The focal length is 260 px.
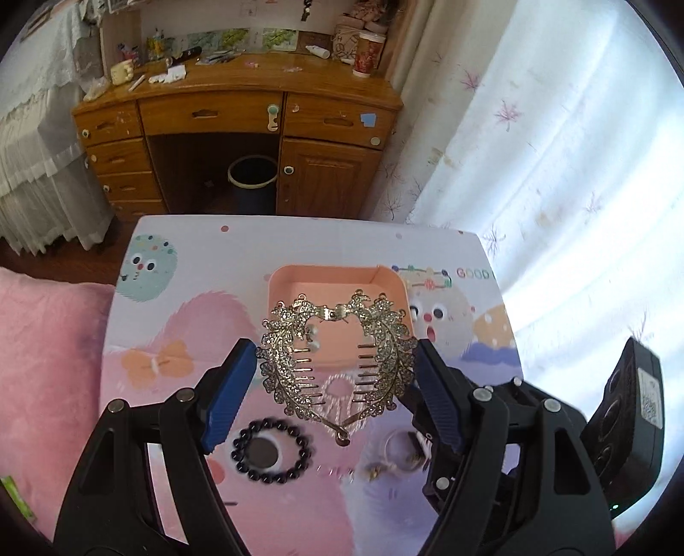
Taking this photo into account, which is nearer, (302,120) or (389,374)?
(389,374)

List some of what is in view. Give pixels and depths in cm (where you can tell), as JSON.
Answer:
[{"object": "rhinestone hair comb", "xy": [338, 364], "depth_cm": 32.0}, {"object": "pink tray", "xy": [338, 282], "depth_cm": 38.0}, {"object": "black bead bracelet", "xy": [272, 451]}]

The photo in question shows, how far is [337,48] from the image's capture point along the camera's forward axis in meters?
0.79

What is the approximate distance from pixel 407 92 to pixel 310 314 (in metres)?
0.82

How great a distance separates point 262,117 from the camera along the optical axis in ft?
2.22

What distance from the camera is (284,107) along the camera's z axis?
0.66 m

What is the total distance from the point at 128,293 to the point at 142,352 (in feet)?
0.32

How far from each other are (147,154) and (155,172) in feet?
0.31

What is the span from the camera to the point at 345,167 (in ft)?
2.84

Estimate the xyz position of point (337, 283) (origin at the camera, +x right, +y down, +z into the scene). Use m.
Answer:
(0.003, 0.020, 0.380)

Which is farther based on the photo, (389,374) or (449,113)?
(449,113)

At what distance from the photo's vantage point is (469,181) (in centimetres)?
48.2

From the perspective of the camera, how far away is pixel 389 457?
266 mm

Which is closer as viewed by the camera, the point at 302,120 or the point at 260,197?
the point at 302,120

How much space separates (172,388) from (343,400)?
0.22m

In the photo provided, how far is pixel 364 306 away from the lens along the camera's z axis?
12.8 cm

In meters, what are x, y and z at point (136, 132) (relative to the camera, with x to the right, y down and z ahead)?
(-0.687, -0.472, 0.618)

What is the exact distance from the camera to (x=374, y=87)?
2.321ft
